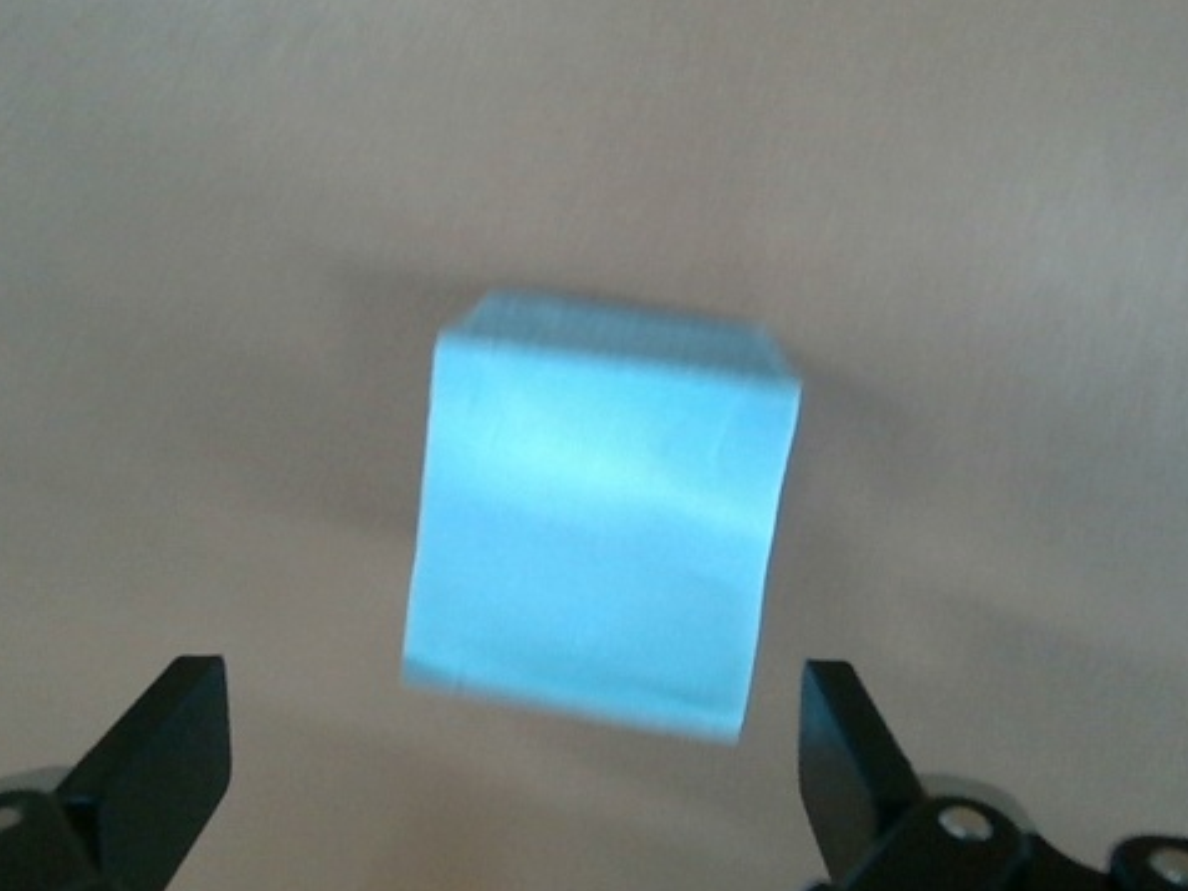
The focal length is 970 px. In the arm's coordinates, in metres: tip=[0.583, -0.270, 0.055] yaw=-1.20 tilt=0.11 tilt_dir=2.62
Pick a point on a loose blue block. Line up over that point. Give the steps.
Loose blue block: pixel (600, 512)
Where the gripper would land: (514, 711)
Error right in the image ~ 0.016 m
Error up in the image ~ 0.036 m
Image right, in the arm's axes = (cos(yaw), sin(yaw)) = (cos(-1.20), sin(-1.20)) = (0.362, -0.932)
Image up, in the arm's axes = (-sin(yaw), cos(yaw)) = (0.932, 0.362)
Move = error right * image right + error up * image up = 0.016 * (0.362, -0.932) + 0.036 * (0.932, 0.362) = (0.039, -0.002) m
Goal = tip + move = (0.583, -0.270) + (0.039, -0.002) = (0.622, -0.272) m
Length of the move = sqrt(0.039**2 + (-0.002)**2) = 0.039 m
Lined up before the move (within 0.02 m)? 0.039 >= 0.02, so no
